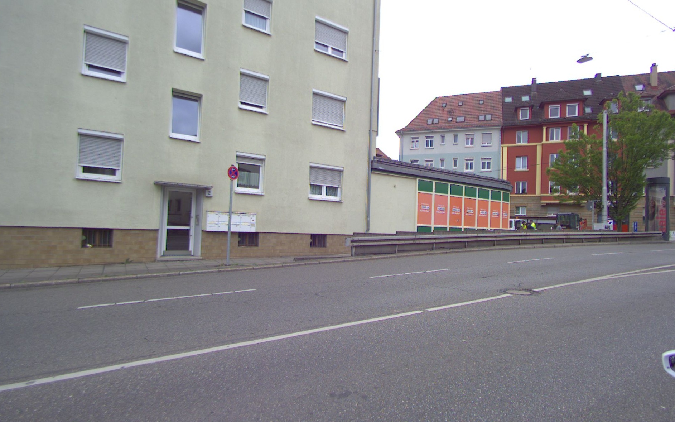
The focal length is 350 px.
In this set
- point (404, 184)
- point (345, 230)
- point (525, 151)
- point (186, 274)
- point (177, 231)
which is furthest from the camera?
point (525, 151)

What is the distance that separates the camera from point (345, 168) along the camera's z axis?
15072 mm

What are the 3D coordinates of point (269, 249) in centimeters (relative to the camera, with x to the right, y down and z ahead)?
(-254, 141, 1325)

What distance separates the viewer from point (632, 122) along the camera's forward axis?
76.9 ft

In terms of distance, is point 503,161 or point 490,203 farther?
point 503,161

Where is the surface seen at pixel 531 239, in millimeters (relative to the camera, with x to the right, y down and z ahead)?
(10690, 1515, 19342)

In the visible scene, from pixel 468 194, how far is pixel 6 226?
19.0 meters

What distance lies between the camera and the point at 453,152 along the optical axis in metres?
50.6

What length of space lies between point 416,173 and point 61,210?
13.9 metres

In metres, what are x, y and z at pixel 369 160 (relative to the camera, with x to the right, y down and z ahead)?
(1.41, -2.16, 15.73)

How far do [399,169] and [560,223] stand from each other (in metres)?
14.9

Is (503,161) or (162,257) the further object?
(503,161)

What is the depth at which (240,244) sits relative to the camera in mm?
12607

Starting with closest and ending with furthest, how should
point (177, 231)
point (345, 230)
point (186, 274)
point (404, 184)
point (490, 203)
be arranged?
1. point (186, 274)
2. point (177, 231)
3. point (345, 230)
4. point (404, 184)
5. point (490, 203)

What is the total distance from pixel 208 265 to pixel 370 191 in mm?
8103

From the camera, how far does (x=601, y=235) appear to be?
2324 cm

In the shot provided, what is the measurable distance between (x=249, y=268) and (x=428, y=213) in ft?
34.8

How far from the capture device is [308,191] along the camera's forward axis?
14252 millimetres

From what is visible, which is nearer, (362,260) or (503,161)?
(362,260)

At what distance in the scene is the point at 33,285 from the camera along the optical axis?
25.0 feet

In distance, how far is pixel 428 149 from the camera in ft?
170

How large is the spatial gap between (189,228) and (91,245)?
9.10 ft

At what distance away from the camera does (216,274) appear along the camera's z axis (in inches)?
360
